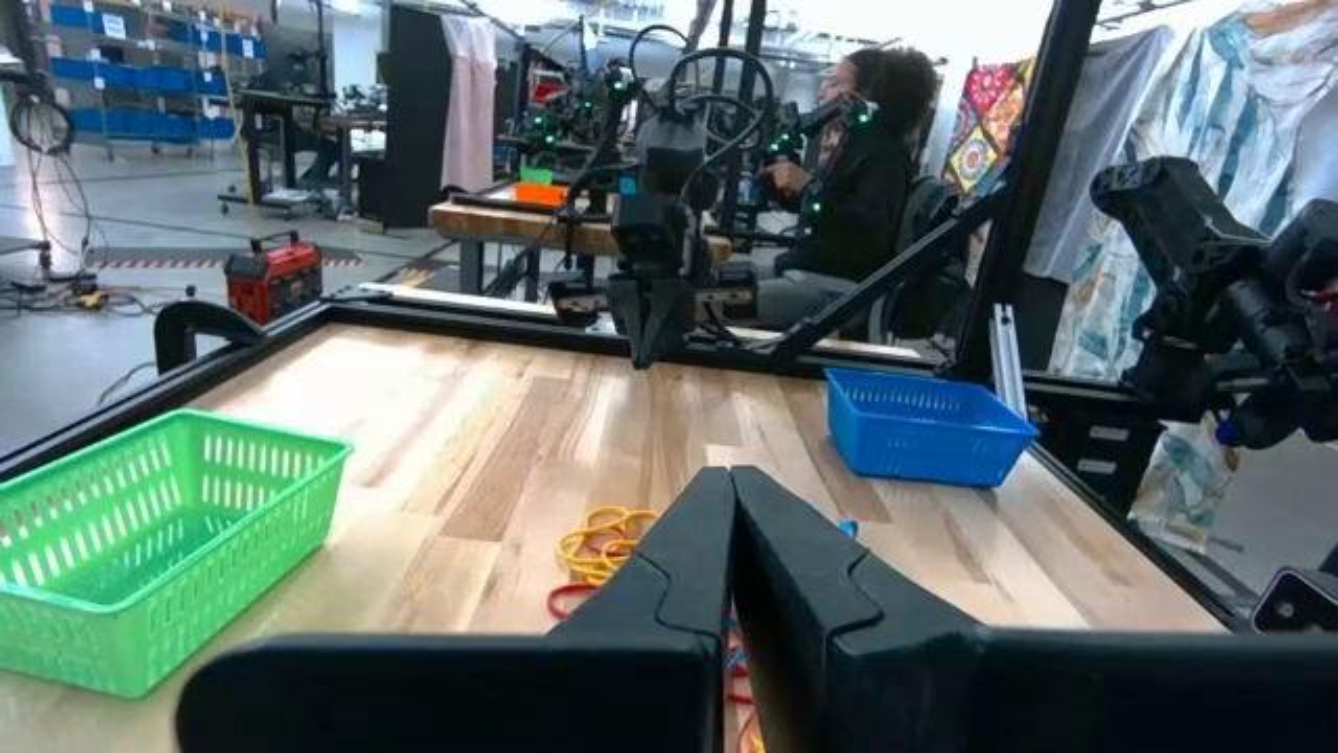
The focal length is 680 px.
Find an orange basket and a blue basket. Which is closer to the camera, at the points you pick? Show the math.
Orange basket: pixel (532, 195), depth ≈ 201.5 cm
Blue basket: pixel (927, 429), depth ≈ 53.4 cm
Compare the depths: 53.4 < 201.5
Closer to the camera: blue basket
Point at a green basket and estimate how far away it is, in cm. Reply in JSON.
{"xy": [155, 530], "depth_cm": 36.7}
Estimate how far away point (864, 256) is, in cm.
208.3
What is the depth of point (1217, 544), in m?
2.276
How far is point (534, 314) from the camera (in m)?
0.818
